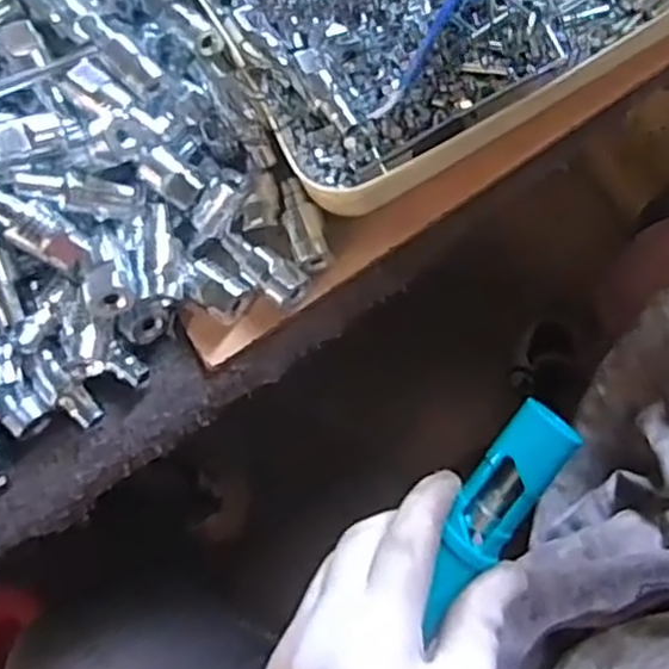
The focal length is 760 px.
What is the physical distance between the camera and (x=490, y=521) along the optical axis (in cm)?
34.0

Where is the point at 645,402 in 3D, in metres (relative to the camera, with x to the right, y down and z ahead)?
(0.240, 0.051, 0.579)

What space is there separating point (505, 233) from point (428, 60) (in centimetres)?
64.0

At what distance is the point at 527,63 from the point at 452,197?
0.267 feet

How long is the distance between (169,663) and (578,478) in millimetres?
320

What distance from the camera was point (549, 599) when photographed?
52.5cm

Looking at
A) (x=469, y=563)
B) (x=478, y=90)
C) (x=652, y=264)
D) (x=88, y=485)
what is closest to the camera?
(x=469, y=563)

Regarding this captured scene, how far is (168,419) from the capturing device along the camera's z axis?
414 mm

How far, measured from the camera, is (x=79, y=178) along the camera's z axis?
392 millimetres

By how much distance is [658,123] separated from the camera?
779mm

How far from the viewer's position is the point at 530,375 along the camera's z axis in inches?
35.32

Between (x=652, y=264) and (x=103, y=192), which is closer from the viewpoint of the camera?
(x=103, y=192)

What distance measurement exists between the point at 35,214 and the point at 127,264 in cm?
4.7

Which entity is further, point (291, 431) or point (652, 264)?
point (291, 431)

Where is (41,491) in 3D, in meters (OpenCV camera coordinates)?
(-0.138, 0.070, 0.417)

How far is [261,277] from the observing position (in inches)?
15.51

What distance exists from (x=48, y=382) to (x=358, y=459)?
0.683 metres

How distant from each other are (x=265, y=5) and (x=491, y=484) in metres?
0.279

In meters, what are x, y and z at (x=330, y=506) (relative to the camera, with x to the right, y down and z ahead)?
(0.003, 0.208, 1.044)

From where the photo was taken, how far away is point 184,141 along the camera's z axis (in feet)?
1.325

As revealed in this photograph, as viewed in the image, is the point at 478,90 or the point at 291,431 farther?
the point at 291,431

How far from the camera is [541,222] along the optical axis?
966 millimetres

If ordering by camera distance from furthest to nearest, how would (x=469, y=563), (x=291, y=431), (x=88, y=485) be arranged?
(x=291, y=431)
(x=88, y=485)
(x=469, y=563)
